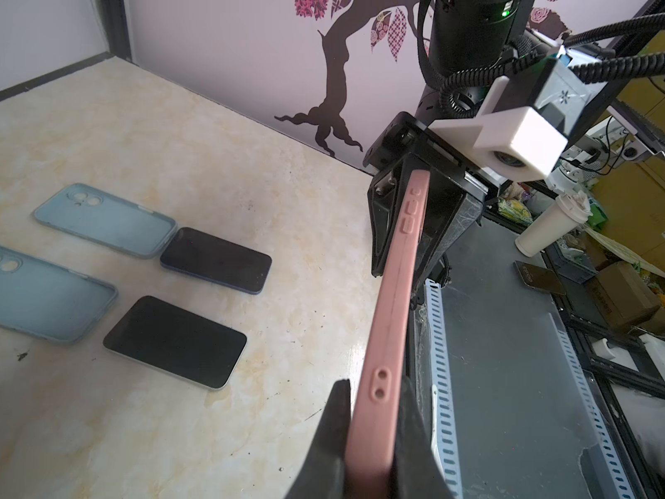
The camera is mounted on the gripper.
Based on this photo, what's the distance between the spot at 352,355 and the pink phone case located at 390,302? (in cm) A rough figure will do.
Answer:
38 centimetres
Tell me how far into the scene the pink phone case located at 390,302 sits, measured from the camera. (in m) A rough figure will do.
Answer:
0.09 metres
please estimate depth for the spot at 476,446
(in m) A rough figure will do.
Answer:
0.42 metres
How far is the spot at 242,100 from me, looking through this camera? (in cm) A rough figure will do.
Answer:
77 centimetres
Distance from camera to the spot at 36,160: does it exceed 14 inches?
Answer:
Yes
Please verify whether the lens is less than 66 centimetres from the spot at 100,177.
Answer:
Yes
